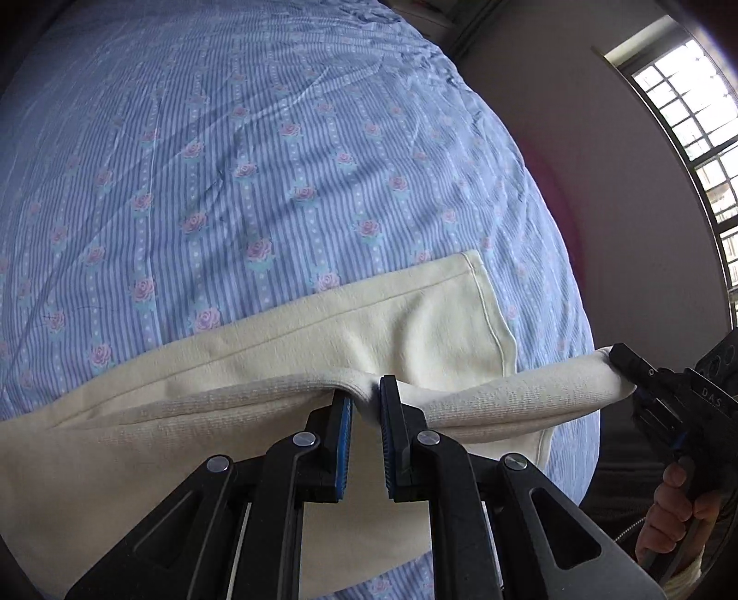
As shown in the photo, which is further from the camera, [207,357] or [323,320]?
[323,320]

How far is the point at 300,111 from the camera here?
254 millimetres

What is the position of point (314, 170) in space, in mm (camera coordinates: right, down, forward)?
(-48, -135, 243)

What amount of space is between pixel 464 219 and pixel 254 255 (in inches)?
9.16

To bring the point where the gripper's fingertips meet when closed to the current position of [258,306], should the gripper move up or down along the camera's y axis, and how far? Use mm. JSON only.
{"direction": "up", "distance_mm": 40}

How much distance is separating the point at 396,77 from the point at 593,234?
3.583 ft

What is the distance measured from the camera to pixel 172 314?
0.580ft

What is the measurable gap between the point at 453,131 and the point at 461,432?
414 millimetres

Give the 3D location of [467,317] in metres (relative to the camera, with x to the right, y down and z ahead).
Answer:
(0.101, 0.005, 0.269)

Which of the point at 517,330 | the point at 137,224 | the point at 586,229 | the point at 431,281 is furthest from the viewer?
the point at 586,229

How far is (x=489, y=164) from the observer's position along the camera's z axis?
366 mm

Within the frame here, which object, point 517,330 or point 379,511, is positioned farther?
point 517,330

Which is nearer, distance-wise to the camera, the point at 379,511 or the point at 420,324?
the point at 379,511

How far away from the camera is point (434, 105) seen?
35.5 centimetres

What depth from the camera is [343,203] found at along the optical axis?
0.809 ft

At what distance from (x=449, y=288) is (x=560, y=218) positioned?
104.5 centimetres

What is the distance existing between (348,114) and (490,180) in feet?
0.72

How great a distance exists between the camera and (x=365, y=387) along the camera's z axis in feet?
0.35

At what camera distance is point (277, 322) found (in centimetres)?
20.4

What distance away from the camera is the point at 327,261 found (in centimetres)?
23.0

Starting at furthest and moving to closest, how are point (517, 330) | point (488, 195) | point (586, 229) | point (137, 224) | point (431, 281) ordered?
point (586, 229)
point (488, 195)
point (517, 330)
point (431, 281)
point (137, 224)

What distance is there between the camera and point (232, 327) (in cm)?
19.1

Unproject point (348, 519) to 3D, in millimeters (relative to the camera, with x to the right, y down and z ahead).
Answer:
(-12, 159, 177)

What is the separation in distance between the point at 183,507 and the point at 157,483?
0.13 metres

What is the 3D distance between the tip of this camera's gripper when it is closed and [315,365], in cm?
8.6

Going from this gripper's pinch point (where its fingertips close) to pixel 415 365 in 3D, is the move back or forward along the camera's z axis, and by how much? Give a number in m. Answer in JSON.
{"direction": "forward", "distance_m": 0.107}

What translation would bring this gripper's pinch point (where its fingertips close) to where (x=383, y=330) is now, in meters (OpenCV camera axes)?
(0.015, -0.021, 0.104)
